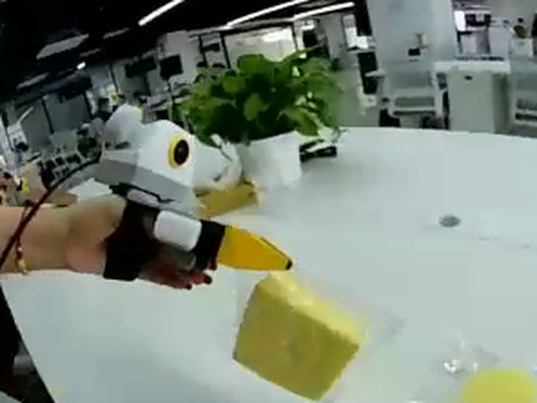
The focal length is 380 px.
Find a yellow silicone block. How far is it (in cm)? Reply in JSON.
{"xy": [300, 342], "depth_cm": 26.4}
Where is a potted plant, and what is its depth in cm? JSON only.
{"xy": [254, 106], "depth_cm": 73.0}
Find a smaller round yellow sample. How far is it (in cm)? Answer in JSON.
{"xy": [501, 396], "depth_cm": 26.9}
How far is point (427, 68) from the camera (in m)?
2.998
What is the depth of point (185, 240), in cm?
26.3
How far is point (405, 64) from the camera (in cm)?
317.7
